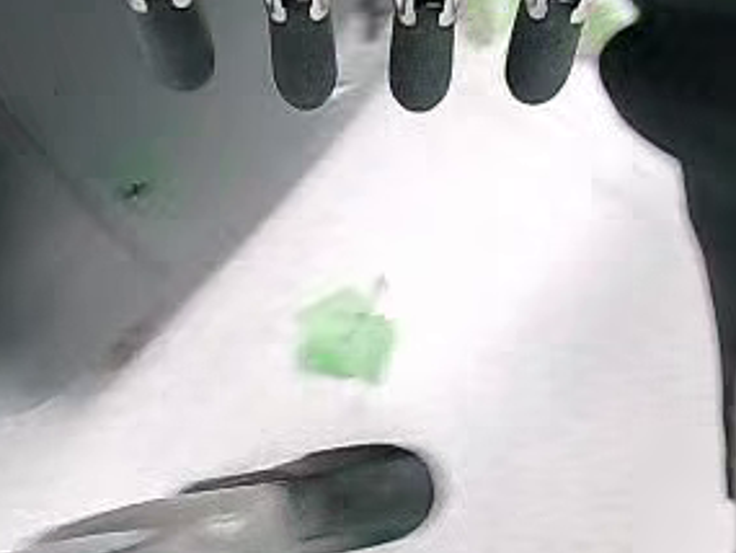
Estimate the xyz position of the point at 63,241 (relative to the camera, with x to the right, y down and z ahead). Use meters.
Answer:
(-0.148, -0.016, 0.405)

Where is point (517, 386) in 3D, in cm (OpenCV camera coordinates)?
(11.4, 8.3, 59.7)

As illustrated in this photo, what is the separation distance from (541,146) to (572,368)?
0.599 feet

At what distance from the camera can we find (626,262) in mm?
622

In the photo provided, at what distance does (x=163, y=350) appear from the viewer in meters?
0.624

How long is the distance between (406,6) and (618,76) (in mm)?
106

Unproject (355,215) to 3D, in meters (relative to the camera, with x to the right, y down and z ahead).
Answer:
(-0.009, -0.047, 0.646)

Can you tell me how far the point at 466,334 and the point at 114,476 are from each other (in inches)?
11.14

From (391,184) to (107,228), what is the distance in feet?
0.898

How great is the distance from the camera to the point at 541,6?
0.498 ft

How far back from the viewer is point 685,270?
2.025ft

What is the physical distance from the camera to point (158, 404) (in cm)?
61.1

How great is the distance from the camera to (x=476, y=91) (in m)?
0.671

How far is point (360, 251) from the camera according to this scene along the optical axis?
2.089ft

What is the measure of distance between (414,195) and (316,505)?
256 millimetres

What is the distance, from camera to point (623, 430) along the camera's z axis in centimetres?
58.4

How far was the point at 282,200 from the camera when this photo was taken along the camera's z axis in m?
0.654
